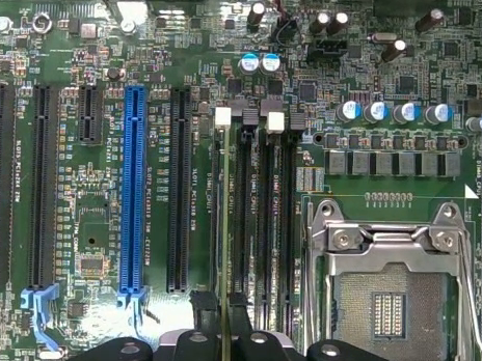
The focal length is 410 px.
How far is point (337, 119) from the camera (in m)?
0.187
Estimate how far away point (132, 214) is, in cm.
18.0
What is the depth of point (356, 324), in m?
0.181
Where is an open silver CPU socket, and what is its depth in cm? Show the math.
Location: (393, 305)
Edge pixels: (304, 293), (473, 298)
Span in the image = sqrt((473 - 304)^2 + (298 - 293)^2) = 169 px
Real span: about 7.5 cm
Distance from the camera = focal length * real span / span in the image = 410 * 7.5 / 169 = 18.2 cm
